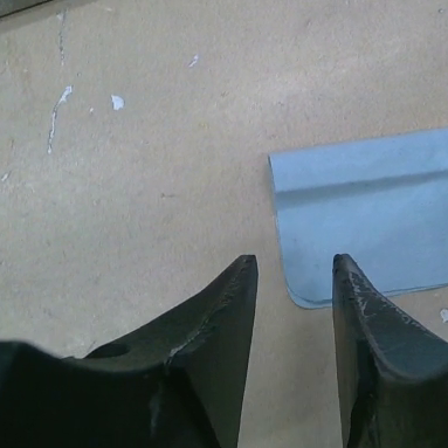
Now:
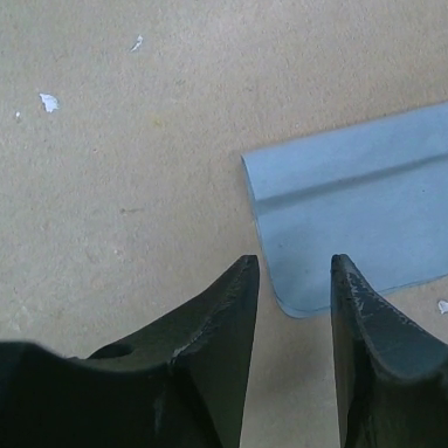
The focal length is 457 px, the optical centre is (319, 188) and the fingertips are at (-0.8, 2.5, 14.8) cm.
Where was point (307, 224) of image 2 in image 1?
[321, 222]
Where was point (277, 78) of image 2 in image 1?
[306, 97]
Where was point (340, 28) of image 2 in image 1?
[364, 60]
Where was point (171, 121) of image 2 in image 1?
[212, 124]
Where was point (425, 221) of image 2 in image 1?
[430, 231]
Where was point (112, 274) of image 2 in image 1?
[146, 249]
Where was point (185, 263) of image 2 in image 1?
[209, 246]
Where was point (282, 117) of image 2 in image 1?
[307, 129]
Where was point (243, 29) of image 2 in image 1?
[281, 56]
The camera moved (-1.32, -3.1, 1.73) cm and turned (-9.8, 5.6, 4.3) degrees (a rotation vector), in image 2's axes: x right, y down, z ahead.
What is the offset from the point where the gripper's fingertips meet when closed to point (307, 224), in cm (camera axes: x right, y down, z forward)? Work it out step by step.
In image 1: (321, 222)
Lens distortion: small
Corrected for the turn = (321, 222) rotated by (9.8, -5.6, -4.3) degrees = (276, 145)
Parallax in y = 145 - 224 = -79 px
Pixels from centre = 145 - 188 = -43 px
Depth = (focal length · move down - pixels from centre · move ahead) / parallax = (457 · (-3.1) - (-43) · 1.73) / (-79) = (-1416.7 - (-74.39)) / (-79) = -1342.31 / (-79) = 17.0 cm
Right of the camera = (x - centre x) · depth / focal length = (307 - 319) · 17.0 / 457 = -0.4 cm
Down from the camera = (y - centre y) · depth / focal length = (224 - 188) · 17.0 / 457 = 1.3 cm
From the fingertips = (right, down, depth) - fingertips = (-0.4, 1.3, 17.0) - (-0.8, 2.5, 14.8) = (0.4, -1.2, 2.2) cm
Would the fingertips close on that exact spot? no
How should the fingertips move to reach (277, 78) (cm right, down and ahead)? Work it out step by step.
In image 1: (306, 97)
Lens distortion: small
Corrected for the turn = (306, 97) rotated by (9.8, -5.6, -4.3) degrees = (249, 14)
Parallax in y = 14 - 78 = -64 px
Pixels from centre = 14 - 188 = -174 px
Depth = (focal length · move down - pixels from centre · move ahead) / parallax = (457 · (-3.1) - (-174) · 1.73) / (-64) = (-1416.7 - (-301.02)) / (-64) = -1115.68 / (-64) = 17.4 cm
Right of the camera = (x - centre x) · depth / focal length = (277 - 319) · 17.4 / 457 = -1.6 cm
Down from the camera = (y - centre y) · depth / focal length = (78 - 188) · 17.4 / 457 = -4.2 cm
From the fingertips = (right, down, depth) - fingertips = (-1.6, -4.2, 17.4) - (-0.8, 2.5, 14.8) = (-0.8, -6.7, 2.6) cm
Would the fingertips close on that exact spot? no
